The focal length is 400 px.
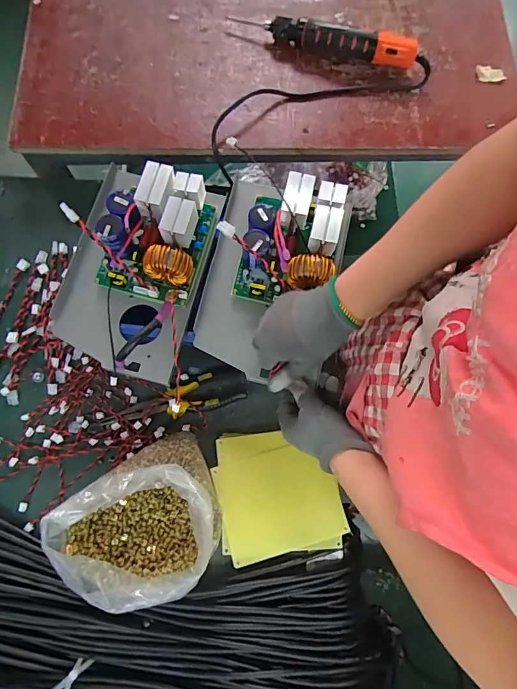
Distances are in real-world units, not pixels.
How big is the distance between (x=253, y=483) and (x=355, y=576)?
0.596 ft

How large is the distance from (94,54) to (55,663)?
855 millimetres

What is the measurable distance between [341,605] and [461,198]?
49.0 cm

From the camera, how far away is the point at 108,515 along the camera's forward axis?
460 millimetres

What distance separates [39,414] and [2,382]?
7.2 centimetres

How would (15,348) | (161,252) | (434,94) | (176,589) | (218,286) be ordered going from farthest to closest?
(434,94) > (15,348) > (218,286) > (161,252) > (176,589)

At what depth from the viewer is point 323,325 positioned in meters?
0.417

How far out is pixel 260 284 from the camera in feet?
1.699

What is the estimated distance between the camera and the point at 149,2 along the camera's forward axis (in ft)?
2.185

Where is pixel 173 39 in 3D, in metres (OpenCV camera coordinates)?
(-0.138, -0.499, 0.658)

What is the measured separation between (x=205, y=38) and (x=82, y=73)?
0.206 meters

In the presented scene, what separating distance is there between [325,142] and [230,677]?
72.6 centimetres

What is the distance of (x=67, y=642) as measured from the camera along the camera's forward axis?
48.3 cm

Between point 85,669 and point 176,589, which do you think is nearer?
point 176,589

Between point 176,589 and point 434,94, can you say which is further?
point 434,94

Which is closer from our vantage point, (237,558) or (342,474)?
(342,474)

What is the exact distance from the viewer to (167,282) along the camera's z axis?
0.512 m

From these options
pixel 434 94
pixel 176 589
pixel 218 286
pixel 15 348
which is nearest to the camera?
pixel 176 589

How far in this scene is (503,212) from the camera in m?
0.325

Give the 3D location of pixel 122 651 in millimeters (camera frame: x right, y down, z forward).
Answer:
(-163, 366, 480)

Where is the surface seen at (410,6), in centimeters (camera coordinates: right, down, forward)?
(26.1, -58.1, 69.2)

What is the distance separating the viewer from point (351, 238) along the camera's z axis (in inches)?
42.70

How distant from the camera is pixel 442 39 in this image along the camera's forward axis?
66.9 centimetres
